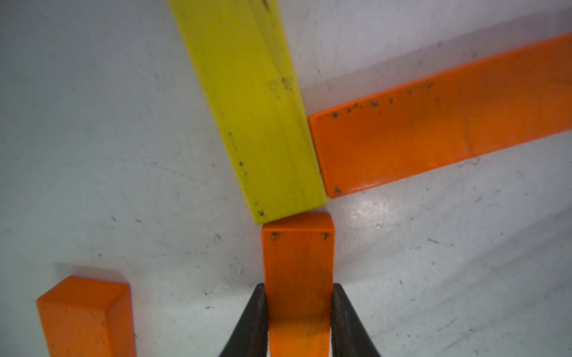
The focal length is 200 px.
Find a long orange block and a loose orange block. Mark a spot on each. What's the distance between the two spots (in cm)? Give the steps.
Long orange block: pixel (433, 123), depth ~ 6.4 cm
Loose orange block: pixel (86, 318), depth ~ 8.8 cm
Gap across the image ~ 15.4 cm
Depth gap = 8.8 - 6.4 = 2.4 cm
Straight-line distance = sqrt(gap across the image**2 + depth gap**2) = sqrt(15.4**2 + 2.4**2) = 15.6 cm
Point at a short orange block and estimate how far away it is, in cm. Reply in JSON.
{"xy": [298, 262], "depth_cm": 7.9}
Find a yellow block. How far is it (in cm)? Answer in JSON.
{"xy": [257, 117], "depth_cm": 6.2}
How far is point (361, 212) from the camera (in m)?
0.09
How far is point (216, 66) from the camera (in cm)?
5.7
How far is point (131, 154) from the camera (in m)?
0.08
